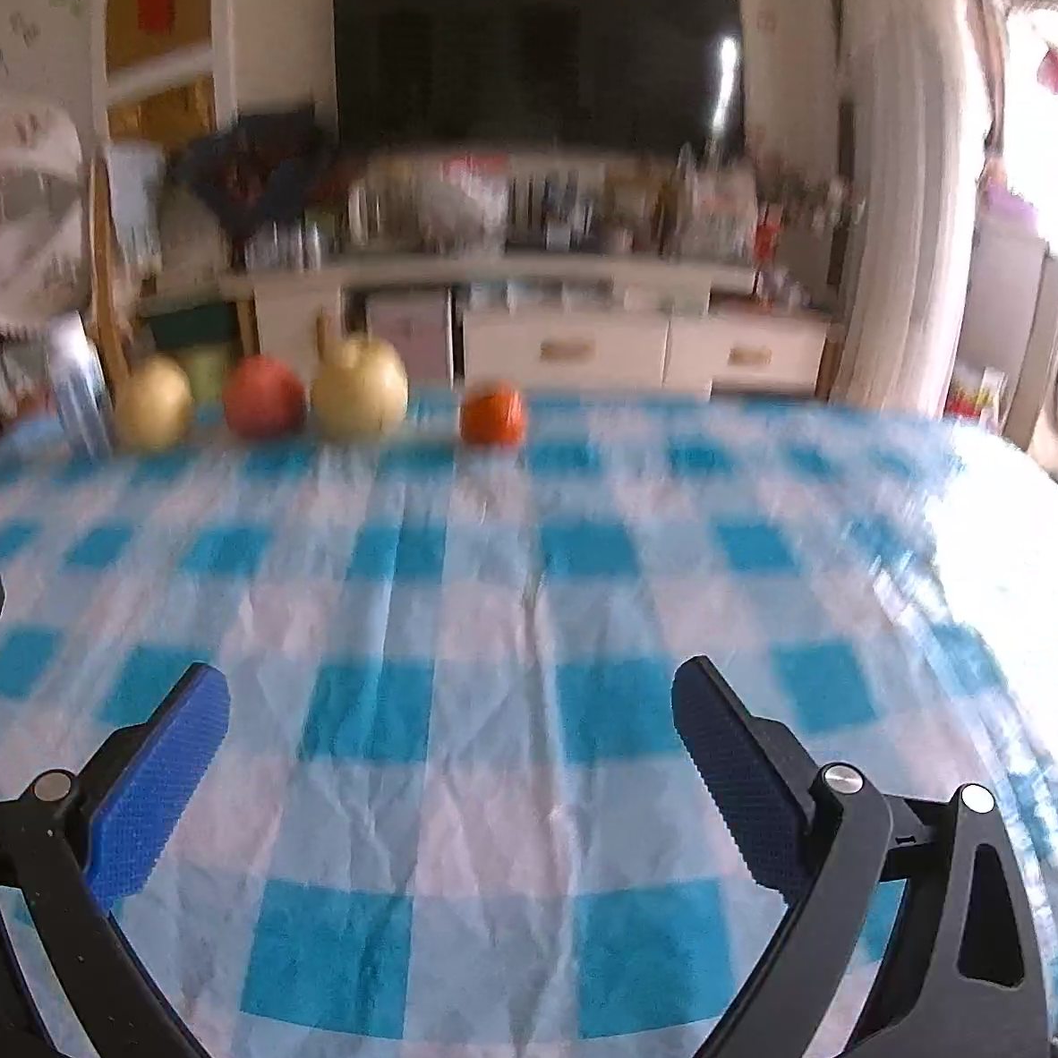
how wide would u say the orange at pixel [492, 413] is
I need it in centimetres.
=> 5.1 cm
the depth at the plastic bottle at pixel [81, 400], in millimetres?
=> That's 419 mm.
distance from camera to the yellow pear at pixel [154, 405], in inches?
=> Around 16.7 in.
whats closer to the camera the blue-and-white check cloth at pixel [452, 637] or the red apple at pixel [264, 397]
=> Pretty sure it's the blue-and-white check cloth.
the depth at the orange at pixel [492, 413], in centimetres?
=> About 40.4 cm.
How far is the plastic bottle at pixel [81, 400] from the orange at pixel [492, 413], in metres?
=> roughly 0.378 m
